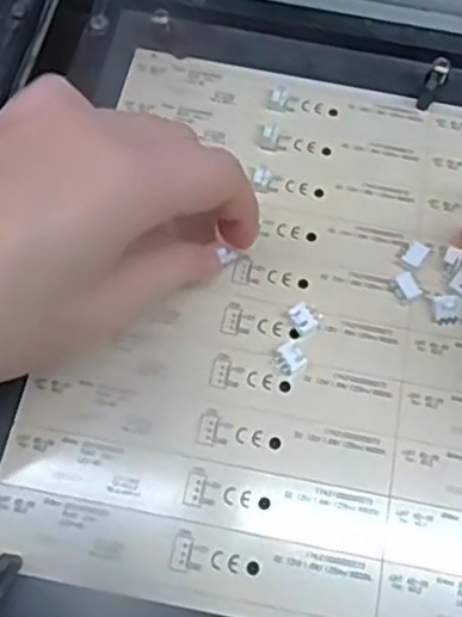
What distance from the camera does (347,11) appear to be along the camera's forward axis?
1.042 ft

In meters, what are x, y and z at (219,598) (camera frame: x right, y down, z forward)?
(-0.004, 0.092, 0.247)

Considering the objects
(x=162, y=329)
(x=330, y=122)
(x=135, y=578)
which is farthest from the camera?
(x=330, y=122)

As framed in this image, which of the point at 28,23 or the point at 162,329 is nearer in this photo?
the point at 162,329

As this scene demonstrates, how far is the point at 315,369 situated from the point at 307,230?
5.6cm

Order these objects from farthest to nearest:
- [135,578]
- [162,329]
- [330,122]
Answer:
[330,122]
[162,329]
[135,578]

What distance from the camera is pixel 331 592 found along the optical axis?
9.72 inches

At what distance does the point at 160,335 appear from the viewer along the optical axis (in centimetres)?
27.5

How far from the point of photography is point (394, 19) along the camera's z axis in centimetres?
31.3

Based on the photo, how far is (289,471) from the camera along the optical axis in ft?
0.85

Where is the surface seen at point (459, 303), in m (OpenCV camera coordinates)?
(0.084, -0.002, 0.272)

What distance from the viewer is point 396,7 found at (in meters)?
0.32

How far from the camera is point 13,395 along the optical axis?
0.871 ft

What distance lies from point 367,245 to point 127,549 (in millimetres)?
139

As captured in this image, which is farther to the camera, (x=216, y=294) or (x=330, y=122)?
(x=330, y=122)

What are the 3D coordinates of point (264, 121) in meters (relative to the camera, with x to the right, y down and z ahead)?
(0.014, -0.078, 0.305)

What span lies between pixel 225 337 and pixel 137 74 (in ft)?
0.40

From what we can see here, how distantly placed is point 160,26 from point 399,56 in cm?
10.4

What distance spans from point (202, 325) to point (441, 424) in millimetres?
92

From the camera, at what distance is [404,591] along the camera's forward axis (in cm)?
24.7

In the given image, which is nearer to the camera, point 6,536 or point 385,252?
point 6,536

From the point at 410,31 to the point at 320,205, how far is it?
0.300ft

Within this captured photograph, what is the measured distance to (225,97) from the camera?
0.31 m
